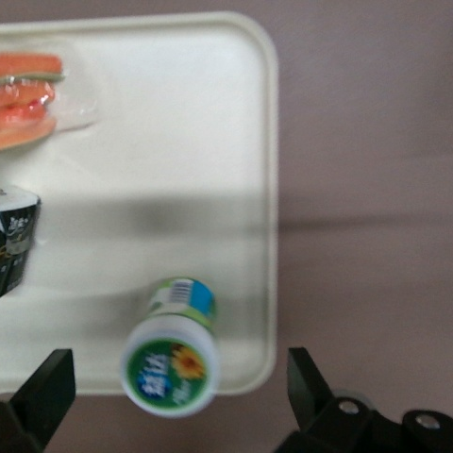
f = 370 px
What depth would a depth sensor at the camera report for the cream-beige tray at <166, 142>, in cm?
24.9

How wide must the gripper open to fit around the green gum at <170, 364>, in cm?
5.0

What's the overall length of the green gum at <170, 364>, in cm?
9.1

What's the depth to the green gum at <170, 364>, in cm?
19.6

Work out how far the cream-beige tray at <166, 142> is from the green gum at <170, 364>. In cm, please.
14.3

